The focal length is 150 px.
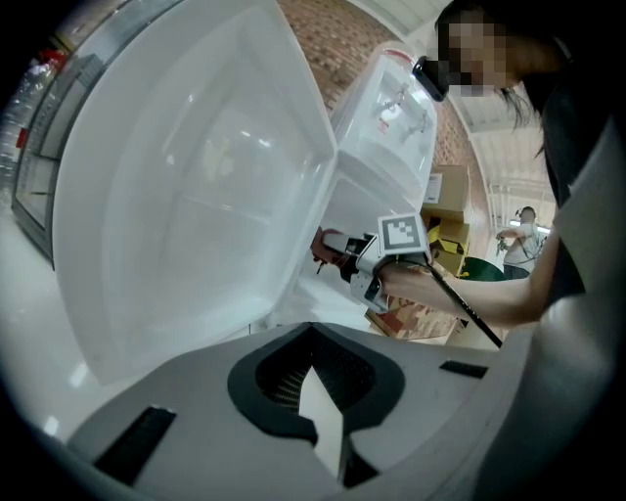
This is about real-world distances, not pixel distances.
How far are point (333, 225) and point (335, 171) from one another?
23.8 cm

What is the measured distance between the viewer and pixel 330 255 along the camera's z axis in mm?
282

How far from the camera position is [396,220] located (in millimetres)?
204

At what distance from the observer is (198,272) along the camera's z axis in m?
0.137

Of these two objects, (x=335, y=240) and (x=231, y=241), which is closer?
(x=231, y=241)

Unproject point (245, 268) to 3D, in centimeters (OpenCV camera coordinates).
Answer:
(-10.4, 2.9, 20.9)

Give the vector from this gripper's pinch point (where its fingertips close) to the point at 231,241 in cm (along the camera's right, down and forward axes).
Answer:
(-11.1, -6.4, 5.8)

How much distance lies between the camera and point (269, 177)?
18.1 centimetres

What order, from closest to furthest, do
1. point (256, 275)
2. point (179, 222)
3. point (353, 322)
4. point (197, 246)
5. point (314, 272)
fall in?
point (179, 222) → point (197, 246) → point (256, 275) → point (353, 322) → point (314, 272)

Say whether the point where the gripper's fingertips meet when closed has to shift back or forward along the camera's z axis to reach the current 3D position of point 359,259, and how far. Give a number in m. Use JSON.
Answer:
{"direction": "forward", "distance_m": 0.109}

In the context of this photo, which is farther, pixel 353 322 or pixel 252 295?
pixel 353 322

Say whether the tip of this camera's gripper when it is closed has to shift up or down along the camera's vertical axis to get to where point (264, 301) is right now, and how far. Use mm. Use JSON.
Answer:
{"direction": "down", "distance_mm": 43}

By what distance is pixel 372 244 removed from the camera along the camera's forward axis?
21.7cm

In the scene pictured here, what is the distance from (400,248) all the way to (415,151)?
1.233 feet

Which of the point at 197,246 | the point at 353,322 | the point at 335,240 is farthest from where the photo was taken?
the point at 353,322

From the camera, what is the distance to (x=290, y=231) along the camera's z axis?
0.824 ft

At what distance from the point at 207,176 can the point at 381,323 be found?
622 millimetres

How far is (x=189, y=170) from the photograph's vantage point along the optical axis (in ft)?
0.295

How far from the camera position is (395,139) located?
0.312 meters

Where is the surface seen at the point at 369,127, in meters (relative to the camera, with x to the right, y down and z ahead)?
(0.125, -0.277, 0.268)

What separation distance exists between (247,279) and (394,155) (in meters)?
0.368

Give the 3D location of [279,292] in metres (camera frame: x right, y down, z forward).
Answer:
(-0.066, 0.081, 0.268)

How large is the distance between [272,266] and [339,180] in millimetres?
233

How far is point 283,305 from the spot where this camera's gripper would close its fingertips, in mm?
209

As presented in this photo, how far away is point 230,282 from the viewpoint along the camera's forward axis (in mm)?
190

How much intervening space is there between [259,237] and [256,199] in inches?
2.30

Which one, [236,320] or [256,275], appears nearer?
[236,320]
